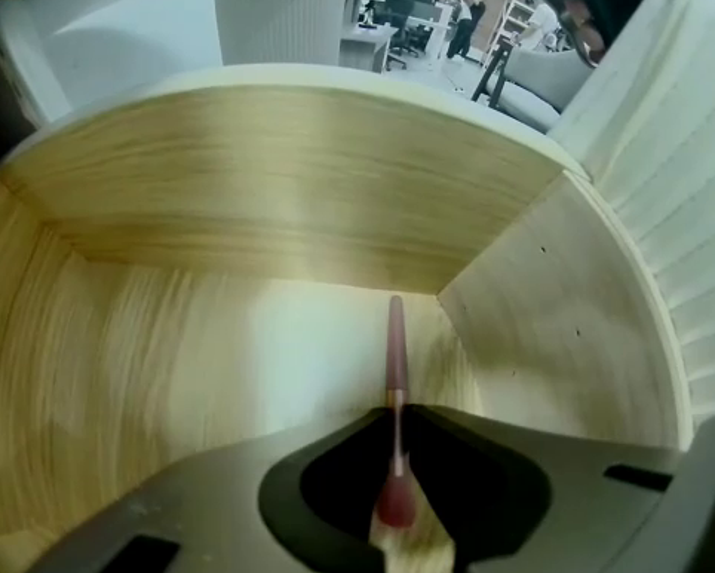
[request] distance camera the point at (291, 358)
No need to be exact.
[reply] 11 cm
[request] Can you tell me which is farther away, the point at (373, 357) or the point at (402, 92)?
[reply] The point at (373, 357)
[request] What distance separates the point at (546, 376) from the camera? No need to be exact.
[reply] 7 cm
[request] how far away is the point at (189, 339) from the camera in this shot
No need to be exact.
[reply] 11 cm
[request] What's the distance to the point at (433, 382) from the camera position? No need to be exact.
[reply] 11 cm
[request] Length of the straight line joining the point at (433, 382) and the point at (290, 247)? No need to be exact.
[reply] 10 cm
